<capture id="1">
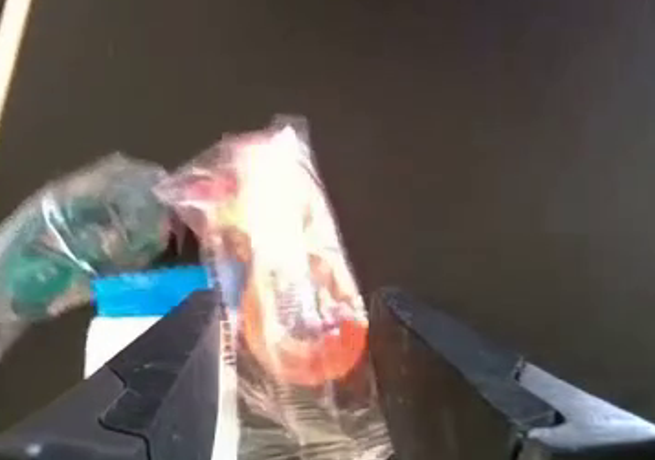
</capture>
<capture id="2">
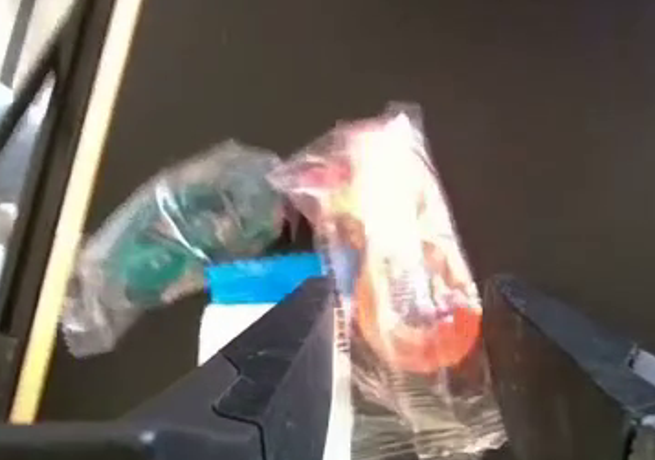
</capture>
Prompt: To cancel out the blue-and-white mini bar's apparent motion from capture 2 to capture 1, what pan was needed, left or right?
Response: left

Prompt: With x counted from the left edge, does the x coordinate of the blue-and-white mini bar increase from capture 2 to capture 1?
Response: no

